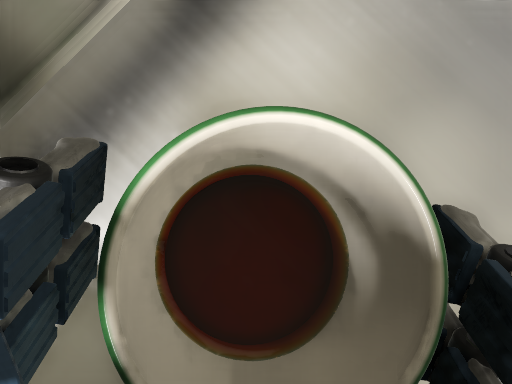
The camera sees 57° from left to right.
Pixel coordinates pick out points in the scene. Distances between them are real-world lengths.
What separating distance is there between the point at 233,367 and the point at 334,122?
0.299ft

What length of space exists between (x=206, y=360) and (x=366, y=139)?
90mm

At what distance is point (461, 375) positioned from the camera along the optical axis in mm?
121

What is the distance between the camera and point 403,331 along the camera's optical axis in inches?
4.68

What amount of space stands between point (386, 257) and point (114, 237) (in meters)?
0.08

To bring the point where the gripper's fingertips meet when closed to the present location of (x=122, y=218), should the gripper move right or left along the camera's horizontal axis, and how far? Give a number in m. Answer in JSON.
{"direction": "left", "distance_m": 0.030}

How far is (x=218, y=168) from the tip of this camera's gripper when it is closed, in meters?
0.04

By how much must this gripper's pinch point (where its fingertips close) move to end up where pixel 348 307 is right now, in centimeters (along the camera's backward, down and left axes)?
(-1.3, 2.0, -3.0)

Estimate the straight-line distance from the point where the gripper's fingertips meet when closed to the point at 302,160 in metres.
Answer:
0.03

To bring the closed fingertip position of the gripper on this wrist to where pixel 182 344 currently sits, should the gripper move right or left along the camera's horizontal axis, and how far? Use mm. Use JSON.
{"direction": "left", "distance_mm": 25}

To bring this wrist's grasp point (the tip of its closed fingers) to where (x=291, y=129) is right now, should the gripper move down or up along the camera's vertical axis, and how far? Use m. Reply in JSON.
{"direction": "up", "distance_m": 0.034}

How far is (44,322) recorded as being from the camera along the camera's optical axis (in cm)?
11.7

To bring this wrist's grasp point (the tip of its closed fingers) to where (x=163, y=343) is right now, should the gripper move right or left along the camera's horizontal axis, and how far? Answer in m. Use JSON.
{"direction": "left", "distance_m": 0.028}

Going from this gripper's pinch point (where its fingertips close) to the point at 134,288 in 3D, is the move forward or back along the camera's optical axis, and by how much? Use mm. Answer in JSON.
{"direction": "back", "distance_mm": 23}

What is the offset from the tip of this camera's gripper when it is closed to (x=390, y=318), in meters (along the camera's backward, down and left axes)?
(0.019, 0.015, -0.035)

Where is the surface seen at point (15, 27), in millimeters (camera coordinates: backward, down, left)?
(-168, -58, 85)

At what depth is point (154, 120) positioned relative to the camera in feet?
0.66

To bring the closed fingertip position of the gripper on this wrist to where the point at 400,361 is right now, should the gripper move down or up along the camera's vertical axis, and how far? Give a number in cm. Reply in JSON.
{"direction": "down", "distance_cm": 2.1}

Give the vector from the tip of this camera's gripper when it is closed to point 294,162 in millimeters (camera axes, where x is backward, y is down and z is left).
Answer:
(-7, -29, -11)

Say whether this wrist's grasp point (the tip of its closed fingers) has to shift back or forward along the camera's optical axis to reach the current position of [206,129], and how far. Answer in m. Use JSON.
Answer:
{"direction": "back", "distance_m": 0.041}
